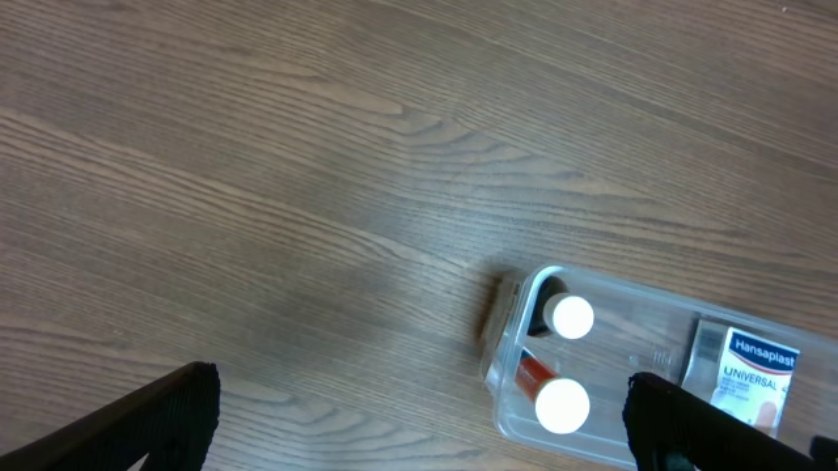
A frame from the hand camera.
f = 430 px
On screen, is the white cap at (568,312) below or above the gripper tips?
above
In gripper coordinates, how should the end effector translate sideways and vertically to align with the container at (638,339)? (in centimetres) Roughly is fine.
right: 21 cm, down: 20 cm
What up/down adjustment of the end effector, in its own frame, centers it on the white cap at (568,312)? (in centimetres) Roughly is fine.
down: 10 cm
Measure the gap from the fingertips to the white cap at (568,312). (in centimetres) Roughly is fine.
22 cm
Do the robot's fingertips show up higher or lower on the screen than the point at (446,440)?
higher
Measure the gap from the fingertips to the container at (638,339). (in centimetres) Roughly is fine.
39 cm
